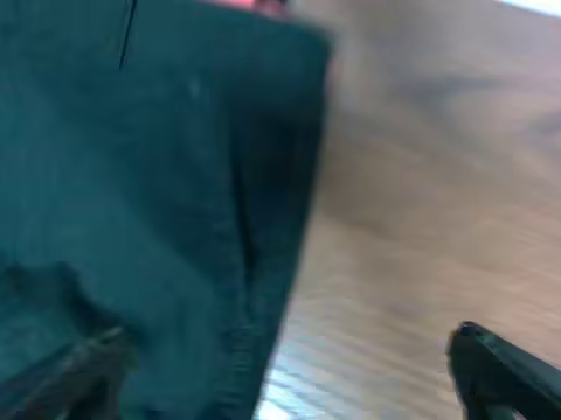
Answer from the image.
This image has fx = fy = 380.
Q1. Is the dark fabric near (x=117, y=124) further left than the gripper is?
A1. Yes

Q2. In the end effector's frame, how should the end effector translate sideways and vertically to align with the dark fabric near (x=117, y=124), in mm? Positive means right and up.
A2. [-91, 26]

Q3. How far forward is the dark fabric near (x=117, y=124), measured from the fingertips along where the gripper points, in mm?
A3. 128

